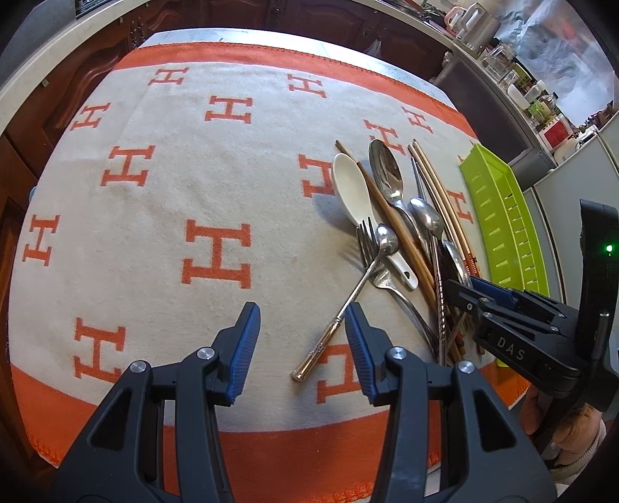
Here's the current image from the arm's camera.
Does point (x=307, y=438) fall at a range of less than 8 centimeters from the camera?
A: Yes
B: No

B: No

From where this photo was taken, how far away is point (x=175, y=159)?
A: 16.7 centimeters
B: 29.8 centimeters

A: 16.7 centimeters

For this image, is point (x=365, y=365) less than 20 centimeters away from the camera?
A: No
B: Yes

B: Yes

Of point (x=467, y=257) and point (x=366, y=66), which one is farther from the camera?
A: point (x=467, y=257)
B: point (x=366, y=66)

B: point (x=366, y=66)

